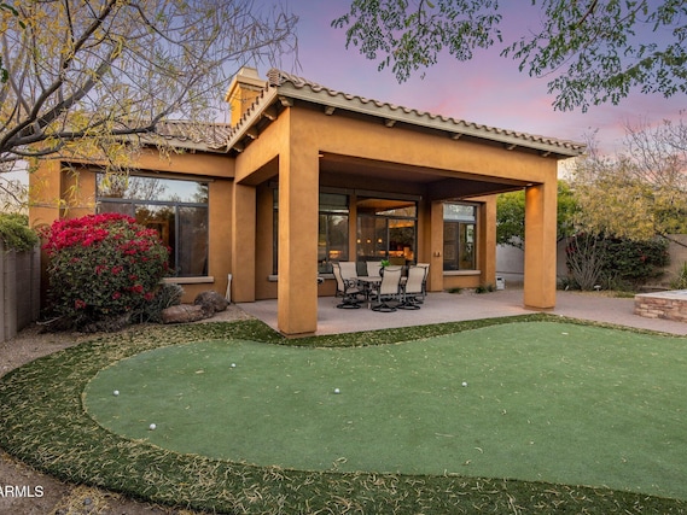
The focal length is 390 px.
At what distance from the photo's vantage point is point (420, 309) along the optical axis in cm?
943

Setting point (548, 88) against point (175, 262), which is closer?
point (548, 88)

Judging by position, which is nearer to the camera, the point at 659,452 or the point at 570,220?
the point at 659,452

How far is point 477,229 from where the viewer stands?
14383mm

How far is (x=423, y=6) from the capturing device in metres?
3.61

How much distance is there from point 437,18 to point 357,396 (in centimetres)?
374

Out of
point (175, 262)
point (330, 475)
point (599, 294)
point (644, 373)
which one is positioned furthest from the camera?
point (599, 294)

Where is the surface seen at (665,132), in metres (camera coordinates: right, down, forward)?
(8.80, -3.42, 10.72)

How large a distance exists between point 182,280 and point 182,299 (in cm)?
48

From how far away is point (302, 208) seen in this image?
6316 millimetres

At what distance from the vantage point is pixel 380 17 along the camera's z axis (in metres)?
3.65

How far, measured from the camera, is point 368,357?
538cm

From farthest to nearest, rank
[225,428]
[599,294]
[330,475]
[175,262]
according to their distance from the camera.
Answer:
1. [599,294]
2. [175,262]
3. [225,428]
4. [330,475]

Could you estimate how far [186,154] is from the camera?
9198mm

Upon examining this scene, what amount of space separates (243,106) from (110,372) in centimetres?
739

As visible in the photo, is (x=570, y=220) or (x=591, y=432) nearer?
(x=591, y=432)

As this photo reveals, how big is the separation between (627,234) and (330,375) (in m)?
10.5

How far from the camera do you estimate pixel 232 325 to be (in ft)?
24.3

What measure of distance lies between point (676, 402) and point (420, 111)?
5632 mm

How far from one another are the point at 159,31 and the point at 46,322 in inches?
229

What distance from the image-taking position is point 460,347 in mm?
5944

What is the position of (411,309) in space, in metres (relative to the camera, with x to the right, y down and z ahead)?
(1.62, 1.24, 9.38)

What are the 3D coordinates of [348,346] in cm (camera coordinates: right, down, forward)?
(7, 136, 595)
